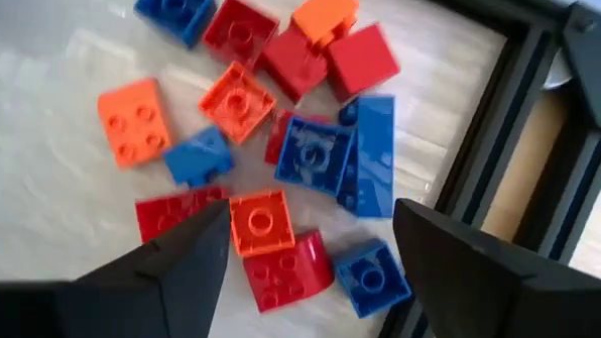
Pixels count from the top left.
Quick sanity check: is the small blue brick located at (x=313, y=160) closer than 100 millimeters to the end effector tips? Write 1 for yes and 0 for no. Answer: 1
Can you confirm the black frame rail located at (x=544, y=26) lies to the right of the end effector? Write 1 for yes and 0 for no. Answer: 1
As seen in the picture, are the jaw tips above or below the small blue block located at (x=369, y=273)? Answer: In the picture, the jaw tips are above the small blue block located at (x=369, y=273).
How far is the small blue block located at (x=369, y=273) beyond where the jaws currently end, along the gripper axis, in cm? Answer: 5.1 centimeters in the pointing direction.
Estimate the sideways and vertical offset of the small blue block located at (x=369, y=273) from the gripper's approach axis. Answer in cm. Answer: Move 3.9 centimeters right and 6.5 centimeters down.
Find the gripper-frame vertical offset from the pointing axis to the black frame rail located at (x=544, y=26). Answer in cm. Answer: Move 6.2 centimeters up.
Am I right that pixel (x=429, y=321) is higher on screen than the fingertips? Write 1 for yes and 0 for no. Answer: 0.
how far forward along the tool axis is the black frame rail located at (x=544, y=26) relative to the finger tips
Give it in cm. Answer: 10.7 centimeters from the fingertips.
